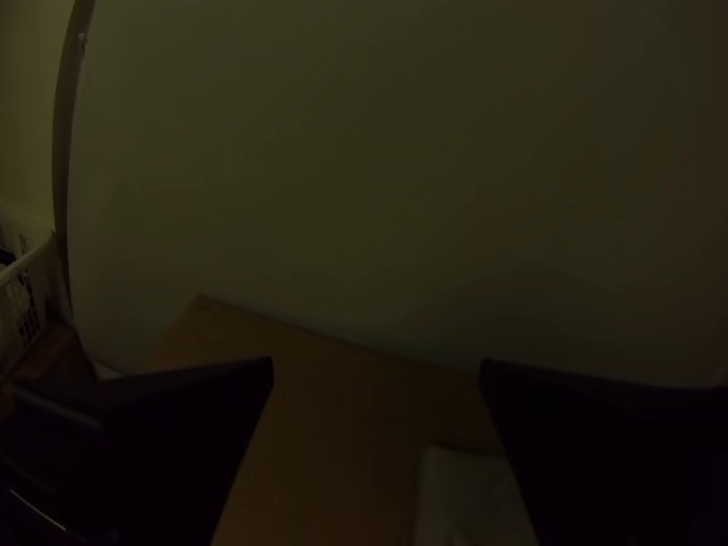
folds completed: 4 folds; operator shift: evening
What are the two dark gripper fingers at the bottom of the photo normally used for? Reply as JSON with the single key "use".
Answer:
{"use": "grasping objects"}
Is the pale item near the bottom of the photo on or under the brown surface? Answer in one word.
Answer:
On
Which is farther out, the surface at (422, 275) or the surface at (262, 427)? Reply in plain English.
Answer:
Seen from the camera, of the surface at (422, 275) and the surface at (262, 427) the further one is the surface at (422, 275).
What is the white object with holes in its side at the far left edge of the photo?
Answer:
It is a white plastic basket.
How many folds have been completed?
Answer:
4 folds have been completed.
